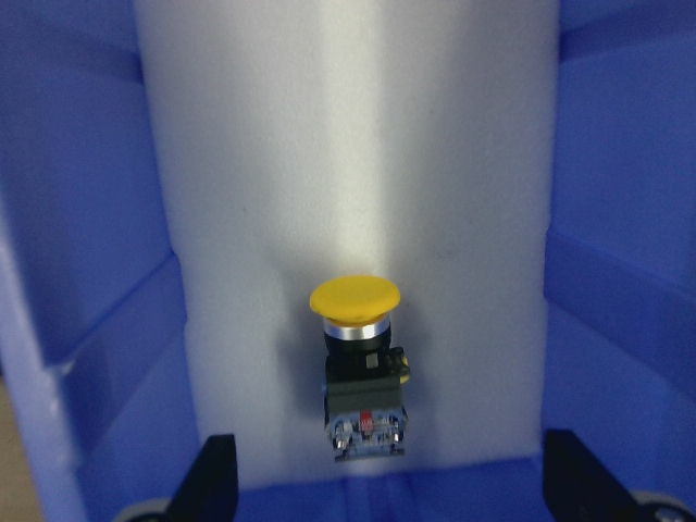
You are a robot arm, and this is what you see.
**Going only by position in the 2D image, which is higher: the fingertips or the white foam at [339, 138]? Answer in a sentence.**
The white foam at [339, 138] is higher in the 2D image.

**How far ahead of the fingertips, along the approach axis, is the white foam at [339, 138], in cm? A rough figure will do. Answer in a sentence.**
The white foam at [339, 138] lies ahead of the gripper tips, along the gripper axis, by 7 centimeters.

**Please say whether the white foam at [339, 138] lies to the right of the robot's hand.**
No.

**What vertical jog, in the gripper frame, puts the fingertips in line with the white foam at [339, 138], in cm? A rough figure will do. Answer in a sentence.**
The up/down move of the end effector in its own frame that lines it up with the white foam at [339, 138] is 10 centimeters up.

